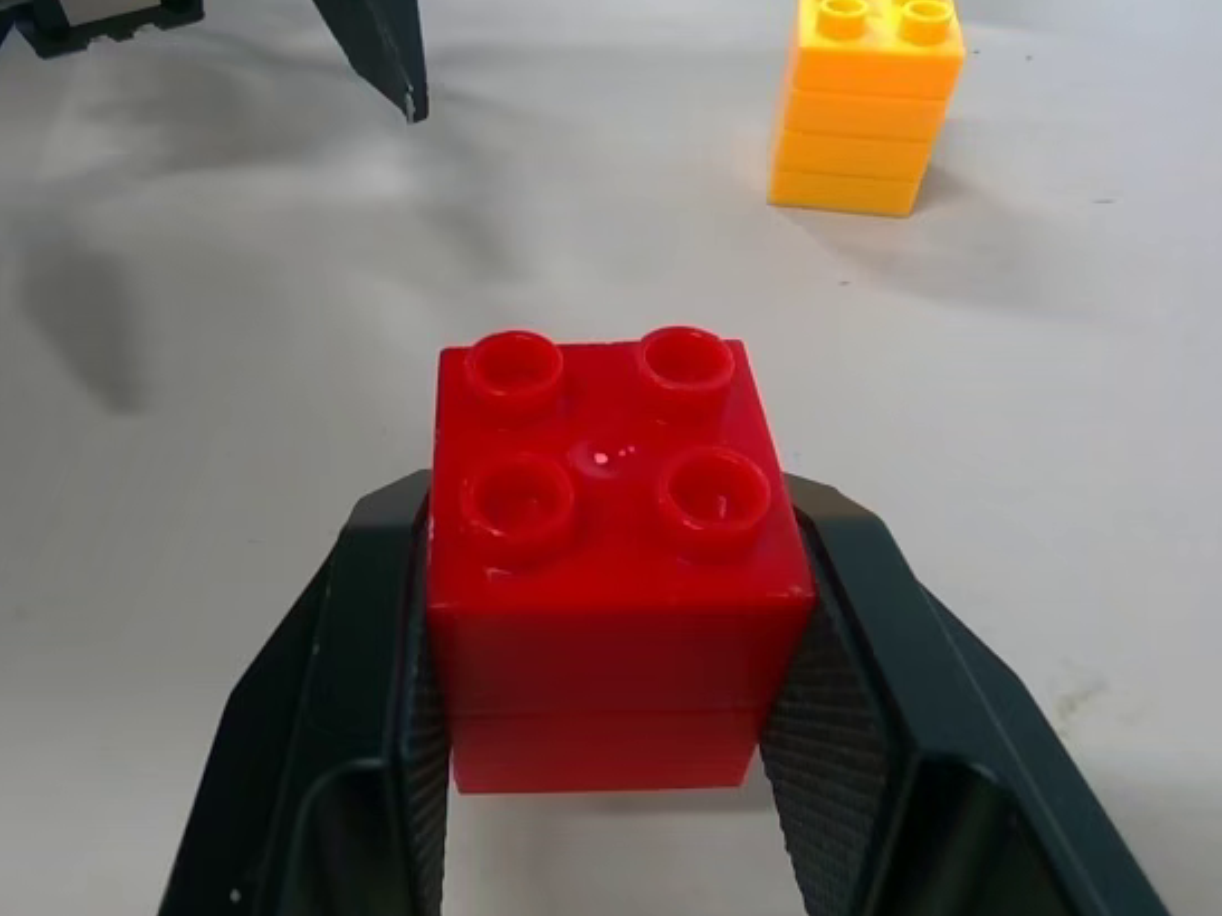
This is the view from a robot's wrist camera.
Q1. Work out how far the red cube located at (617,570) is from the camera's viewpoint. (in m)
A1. 0.068 m

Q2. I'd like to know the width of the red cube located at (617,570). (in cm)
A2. 2.9 cm

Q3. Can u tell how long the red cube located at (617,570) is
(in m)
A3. 0.042 m

